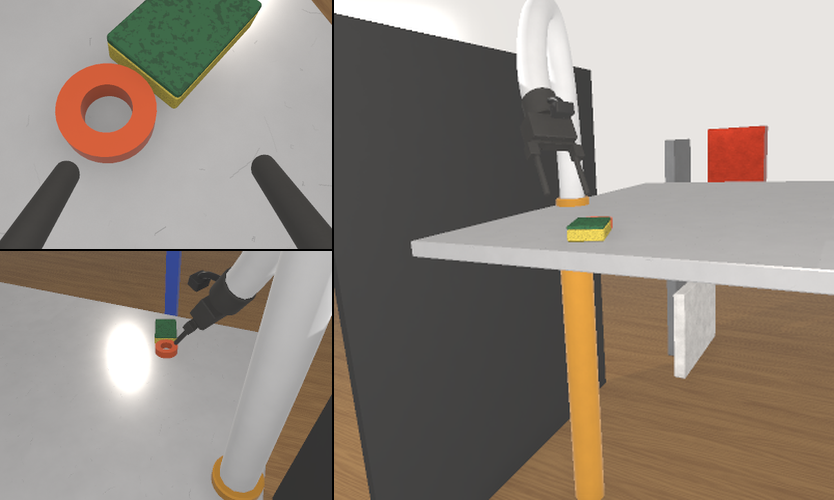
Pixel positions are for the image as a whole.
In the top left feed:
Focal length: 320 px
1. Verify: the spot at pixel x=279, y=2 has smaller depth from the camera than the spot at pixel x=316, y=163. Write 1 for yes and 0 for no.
0
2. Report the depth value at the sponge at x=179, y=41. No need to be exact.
It's about 21 cm away.
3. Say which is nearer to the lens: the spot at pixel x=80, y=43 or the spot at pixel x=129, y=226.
That would be the spot at pixel x=129, y=226.
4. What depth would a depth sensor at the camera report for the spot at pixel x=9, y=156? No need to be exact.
Looks like 21 cm.
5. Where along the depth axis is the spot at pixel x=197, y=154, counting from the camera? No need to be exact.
Around 22 cm.
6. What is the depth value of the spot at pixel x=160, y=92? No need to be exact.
I'd estimate 22 cm.
